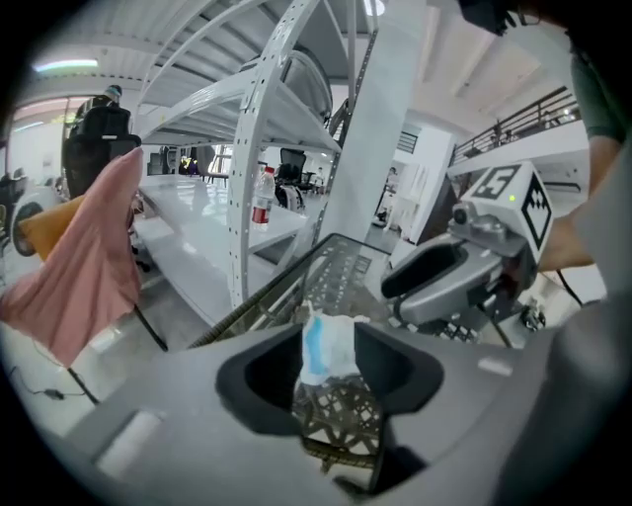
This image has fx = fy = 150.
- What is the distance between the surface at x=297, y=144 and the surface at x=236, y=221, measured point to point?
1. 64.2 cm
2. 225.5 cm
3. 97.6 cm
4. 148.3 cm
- 1
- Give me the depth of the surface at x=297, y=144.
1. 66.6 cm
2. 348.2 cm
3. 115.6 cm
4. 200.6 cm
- 1
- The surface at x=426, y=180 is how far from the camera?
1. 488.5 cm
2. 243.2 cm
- 2
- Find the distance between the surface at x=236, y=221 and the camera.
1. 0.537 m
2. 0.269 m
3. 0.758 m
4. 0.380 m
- 2
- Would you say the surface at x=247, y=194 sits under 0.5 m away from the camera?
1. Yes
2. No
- 1
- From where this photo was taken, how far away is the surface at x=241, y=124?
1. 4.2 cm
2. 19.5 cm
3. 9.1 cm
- 2
